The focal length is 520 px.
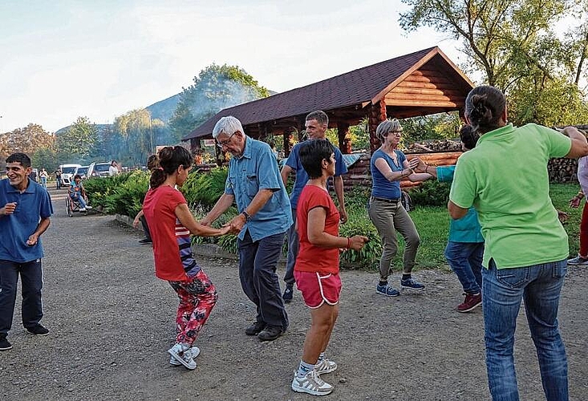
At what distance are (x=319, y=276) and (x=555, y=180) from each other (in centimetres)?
1620

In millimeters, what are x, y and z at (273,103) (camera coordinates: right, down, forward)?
(-858, -4171, 22391)

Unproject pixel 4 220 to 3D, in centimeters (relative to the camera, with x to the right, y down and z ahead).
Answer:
(-269, 18, 486)

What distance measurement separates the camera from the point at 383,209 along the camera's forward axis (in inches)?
219

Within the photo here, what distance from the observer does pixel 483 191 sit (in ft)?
8.41

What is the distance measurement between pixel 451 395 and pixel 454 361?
22.6 inches

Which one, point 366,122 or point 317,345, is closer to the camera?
point 317,345

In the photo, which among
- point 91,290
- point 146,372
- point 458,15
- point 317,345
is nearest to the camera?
point 317,345

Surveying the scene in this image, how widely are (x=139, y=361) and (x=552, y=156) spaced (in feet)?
11.3

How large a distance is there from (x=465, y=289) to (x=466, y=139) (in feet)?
5.01

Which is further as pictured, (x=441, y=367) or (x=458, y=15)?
(x=458, y=15)

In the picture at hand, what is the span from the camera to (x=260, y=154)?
4473 millimetres

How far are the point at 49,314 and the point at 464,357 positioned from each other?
4.51 metres

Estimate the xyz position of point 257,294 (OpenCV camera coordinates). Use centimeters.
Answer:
(-33, 85, 469)

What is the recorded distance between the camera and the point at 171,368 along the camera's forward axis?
4.12m

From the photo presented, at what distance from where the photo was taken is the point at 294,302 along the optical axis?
564cm

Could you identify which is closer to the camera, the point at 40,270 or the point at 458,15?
the point at 40,270

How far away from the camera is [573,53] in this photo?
22531 millimetres

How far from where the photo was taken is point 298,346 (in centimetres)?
437

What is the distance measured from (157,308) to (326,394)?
117 inches

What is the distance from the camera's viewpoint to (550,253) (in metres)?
2.52

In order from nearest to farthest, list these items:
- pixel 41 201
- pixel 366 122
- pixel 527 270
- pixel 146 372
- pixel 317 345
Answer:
pixel 527 270 < pixel 317 345 < pixel 146 372 < pixel 41 201 < pixel 366 122

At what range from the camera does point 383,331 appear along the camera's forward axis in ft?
15.2
